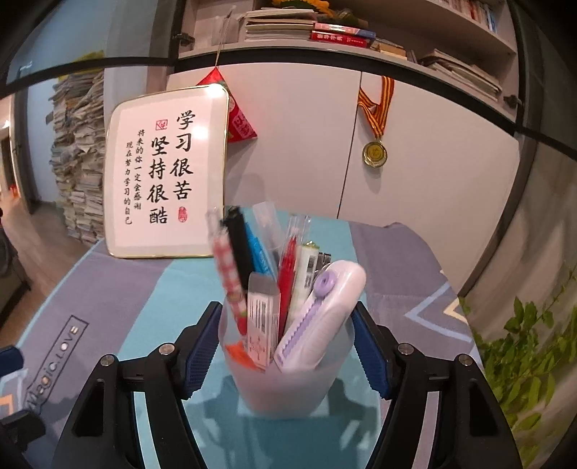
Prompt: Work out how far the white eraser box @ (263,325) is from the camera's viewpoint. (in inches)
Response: 4.3 inches

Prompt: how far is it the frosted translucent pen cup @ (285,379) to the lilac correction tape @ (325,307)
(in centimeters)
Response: 4.1 centimeters

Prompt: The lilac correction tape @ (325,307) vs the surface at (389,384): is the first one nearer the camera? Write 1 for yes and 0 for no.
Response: 0

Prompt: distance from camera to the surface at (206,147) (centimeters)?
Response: 25.7 centimeters

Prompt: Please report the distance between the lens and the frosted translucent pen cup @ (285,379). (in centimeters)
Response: 9.5 centimeters

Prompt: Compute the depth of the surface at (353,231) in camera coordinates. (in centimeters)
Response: 37.7 centimeters

